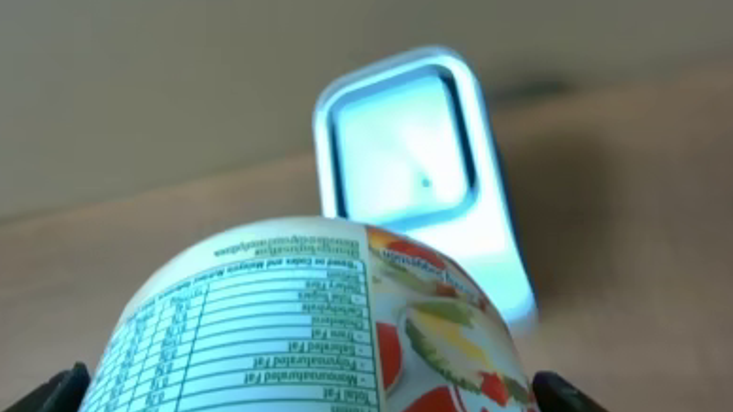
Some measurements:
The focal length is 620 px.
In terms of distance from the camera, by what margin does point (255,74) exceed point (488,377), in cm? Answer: 33.5
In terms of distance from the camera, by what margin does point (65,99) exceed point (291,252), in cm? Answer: 36.8
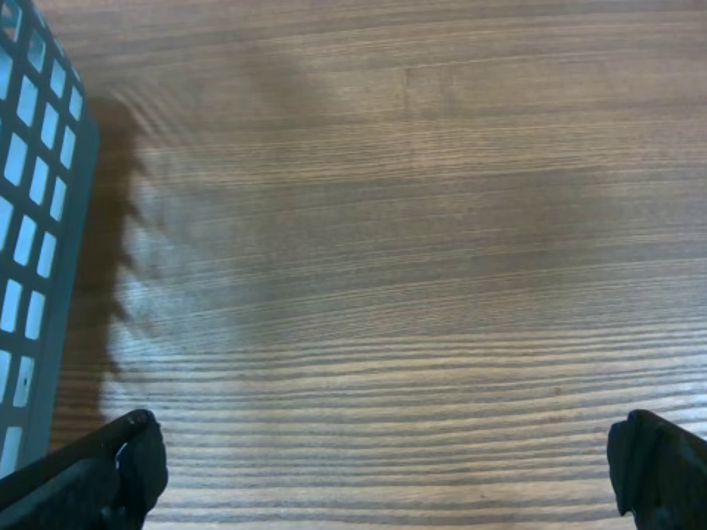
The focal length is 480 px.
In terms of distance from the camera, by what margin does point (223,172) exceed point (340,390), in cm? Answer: 5.5
